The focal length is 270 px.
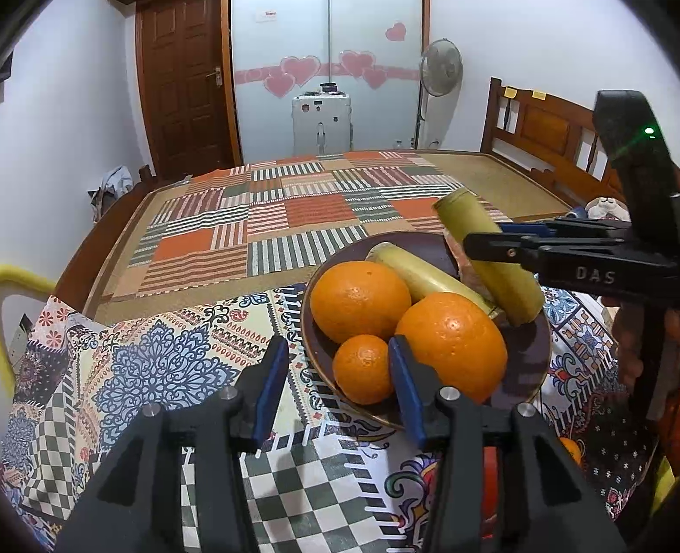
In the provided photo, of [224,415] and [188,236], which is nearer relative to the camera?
[224,415]

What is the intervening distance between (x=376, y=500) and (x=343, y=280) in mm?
132

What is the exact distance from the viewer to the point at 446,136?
5.772 feet

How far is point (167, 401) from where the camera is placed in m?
0.151

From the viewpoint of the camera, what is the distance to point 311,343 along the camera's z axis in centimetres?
16.6

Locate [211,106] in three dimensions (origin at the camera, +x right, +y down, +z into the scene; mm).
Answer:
(-1163, -1540, 1864)

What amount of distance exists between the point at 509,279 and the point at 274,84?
78.85 inches

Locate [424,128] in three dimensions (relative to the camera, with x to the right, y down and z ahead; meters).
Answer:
(0.676, -1.182, 1.833)

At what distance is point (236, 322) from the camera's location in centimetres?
21.0

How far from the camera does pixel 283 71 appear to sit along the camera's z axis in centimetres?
145.1

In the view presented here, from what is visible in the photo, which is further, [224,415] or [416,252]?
[416,252]

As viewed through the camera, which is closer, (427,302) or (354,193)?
(427,302)

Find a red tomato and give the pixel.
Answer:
(491, 464)

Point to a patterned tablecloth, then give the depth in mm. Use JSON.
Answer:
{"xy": [165, 377], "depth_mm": 167}

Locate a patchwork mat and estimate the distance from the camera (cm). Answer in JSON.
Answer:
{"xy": [296, 210], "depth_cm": 74.3}

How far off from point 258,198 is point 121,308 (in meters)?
0.537

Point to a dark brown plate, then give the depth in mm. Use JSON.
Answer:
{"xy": [531, 355], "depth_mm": 151}

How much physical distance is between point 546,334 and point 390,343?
0.472 ft

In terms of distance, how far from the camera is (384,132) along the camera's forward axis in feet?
6.386

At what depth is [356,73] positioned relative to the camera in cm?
157.7

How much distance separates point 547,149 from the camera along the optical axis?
93.9 cm
